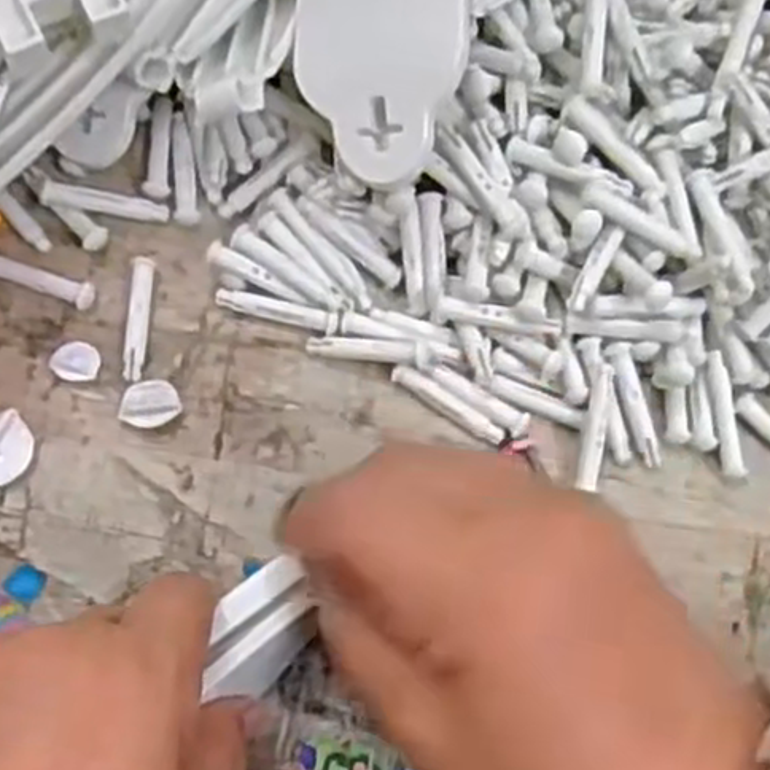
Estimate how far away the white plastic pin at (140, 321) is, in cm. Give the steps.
Edge pixels: (144, 256), (132, 383)
Real size ≈ 4.0 cm
Size in pixels = sqrt((144 - 132)^2 + (383 - 256)^2) = 128 px
Focal length ≈ 1120 px
Depth = focal length * real size / size in pixels = 1120 * 4.0 / 128 = 35.0 cm
